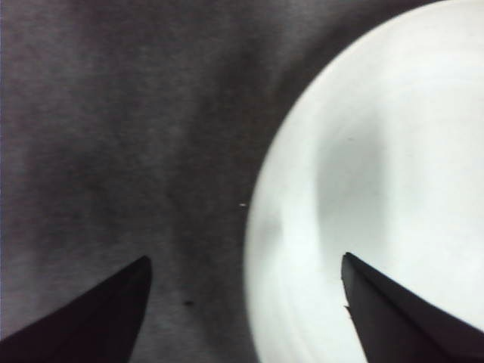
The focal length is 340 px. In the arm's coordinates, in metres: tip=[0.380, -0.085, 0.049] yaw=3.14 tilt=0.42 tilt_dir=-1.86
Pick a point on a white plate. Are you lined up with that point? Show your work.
White plate: pixel (372, 174)
Going straight down, the gripper lands at: (247, 260)
Gap right in the image ~ 0.060 m
Gap up in the image ~ 0.034 m
Image right, in the arm's axes = (cos(yaw), sin(yaw)) = (cos(3.14), sin(3.14)) = (-1.000, 0.002)
Image up, in the arm's axes = (-sin(yaw), cos(yaw)) = (-0.002, -1.000)
Move = gap right * image right + gap up * image up = 0.060 * (-1.000, 0.002) + 0.034 * (-0.002, -1.000) = (-0.060, -0.034) m
New position = tip + move = (0.380, -0.085) + (-0.060, -0.034) = (0.320, -0.119) m
Distance to move = sqrt((-0.060)**2 + (-0.034)**2) = 0.069 m
Lined up (within 0.02 m)? 0.069 >= 0.02, so no
